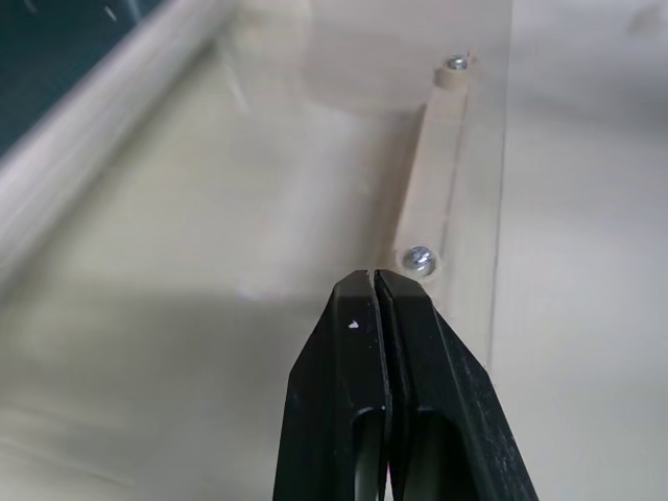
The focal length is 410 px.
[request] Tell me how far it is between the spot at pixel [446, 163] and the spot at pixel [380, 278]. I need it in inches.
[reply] 4.0 in
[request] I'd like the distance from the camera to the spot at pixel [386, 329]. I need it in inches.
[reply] 2.8 in
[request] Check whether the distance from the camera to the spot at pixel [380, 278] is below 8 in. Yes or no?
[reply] yes
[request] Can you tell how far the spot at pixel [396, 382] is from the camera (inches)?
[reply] 2.5 in
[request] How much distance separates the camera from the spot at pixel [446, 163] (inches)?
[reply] 6.7 in
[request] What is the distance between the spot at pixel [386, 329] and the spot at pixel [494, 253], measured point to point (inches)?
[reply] 4.4 in
